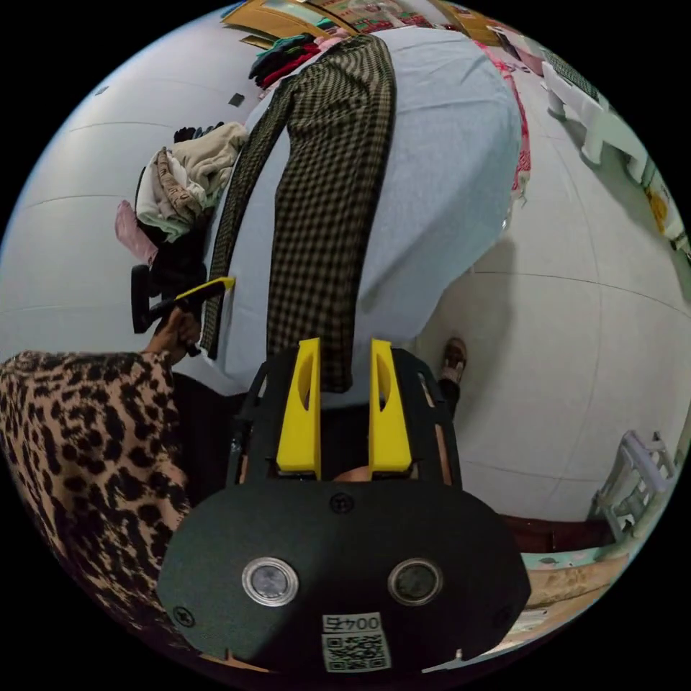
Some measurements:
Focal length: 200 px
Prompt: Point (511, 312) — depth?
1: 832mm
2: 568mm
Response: 1

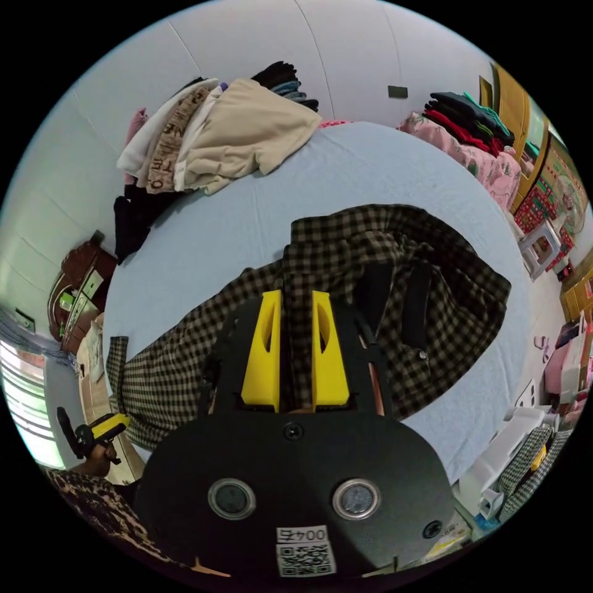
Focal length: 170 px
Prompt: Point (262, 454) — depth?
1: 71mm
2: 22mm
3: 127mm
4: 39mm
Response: 4

